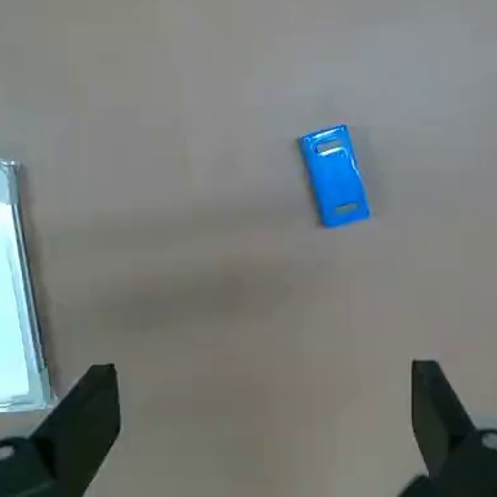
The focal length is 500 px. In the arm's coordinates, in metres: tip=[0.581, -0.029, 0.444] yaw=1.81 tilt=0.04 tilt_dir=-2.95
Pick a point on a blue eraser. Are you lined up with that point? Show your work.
Blue eraser: at (327, 150)
Going straight down, the gripper lands at: (290, 208)
Error right in the picture ≈ 0.043 m
Error up in the picture ≈ 0.069 m
Picture right, in the arm's axes = (cos(yaw), sin(yaw)) = (cos(1.81), sin(1.81)) = (-0.237, 0.972)
Picture up, in the arm's axes = (-sin(yaw), cos(yaw)) = (-0.972, -0.237)
Move = error right × picture right + error up × picture up = 0.043 × (-0.237, 0.972) + 0.069 × (-0.972, -0.237) = (-0.077, 0.025) m
Target = tip + move = (0.581, -0.029) + (-0.077, 0.025) = (0.504, -0.004) m
Distance to move = √((-0.077)² + 0.025²) = 0.081 m
Lined up (within 0.02 m)? 0.081 ≥ 0.02, so no
